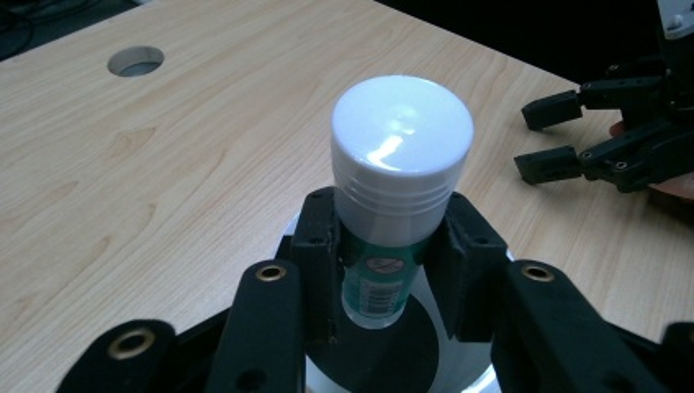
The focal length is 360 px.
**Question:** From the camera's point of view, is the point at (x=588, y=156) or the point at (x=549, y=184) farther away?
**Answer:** point at (x=549, y=184)

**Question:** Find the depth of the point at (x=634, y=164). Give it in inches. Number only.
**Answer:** 8.1

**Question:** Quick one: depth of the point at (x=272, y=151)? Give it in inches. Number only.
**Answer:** 10.8

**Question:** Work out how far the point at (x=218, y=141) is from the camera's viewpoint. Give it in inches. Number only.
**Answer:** 11.0

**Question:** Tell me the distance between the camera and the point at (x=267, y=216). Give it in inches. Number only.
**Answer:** 9.5

